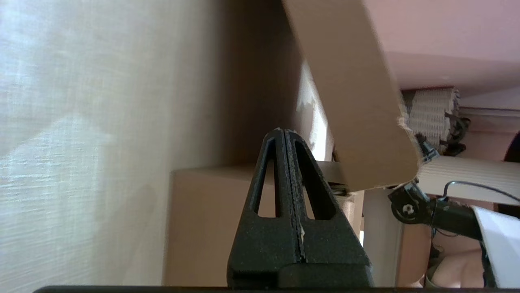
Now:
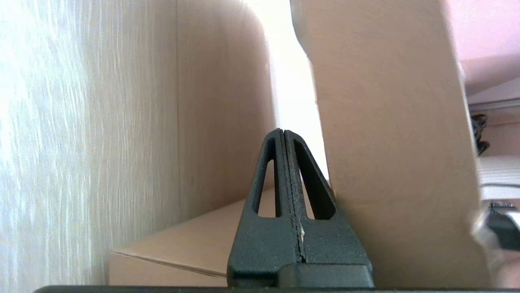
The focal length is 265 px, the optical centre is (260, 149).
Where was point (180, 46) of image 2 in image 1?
out of view
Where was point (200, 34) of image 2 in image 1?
out of view
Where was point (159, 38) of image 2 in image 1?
out of view
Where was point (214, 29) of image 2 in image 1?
out of view
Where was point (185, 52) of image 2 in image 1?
out of view
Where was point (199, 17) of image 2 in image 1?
out of view
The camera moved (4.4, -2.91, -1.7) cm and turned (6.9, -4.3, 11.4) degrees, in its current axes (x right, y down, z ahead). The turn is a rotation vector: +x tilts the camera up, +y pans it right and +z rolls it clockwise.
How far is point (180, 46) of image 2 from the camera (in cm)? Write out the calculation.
In image 1: out of view, so can't triangulate
Depth by eye ≈ 23.7 cm
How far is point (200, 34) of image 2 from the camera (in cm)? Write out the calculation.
In image 1: out of view, so can't triangulate
Depth by eye ≈ 26.4 cm
